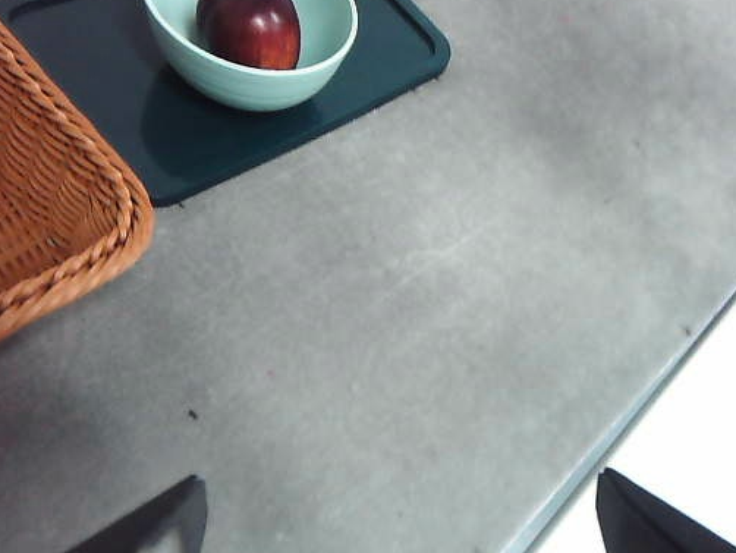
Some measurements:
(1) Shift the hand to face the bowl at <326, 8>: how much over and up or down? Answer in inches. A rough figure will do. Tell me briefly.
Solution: 2 in to the left and 4 in up, roughly.
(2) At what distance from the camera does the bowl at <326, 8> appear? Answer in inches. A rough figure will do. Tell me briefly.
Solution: Estimated at 16 in.
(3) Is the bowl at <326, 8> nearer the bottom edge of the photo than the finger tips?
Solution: No.
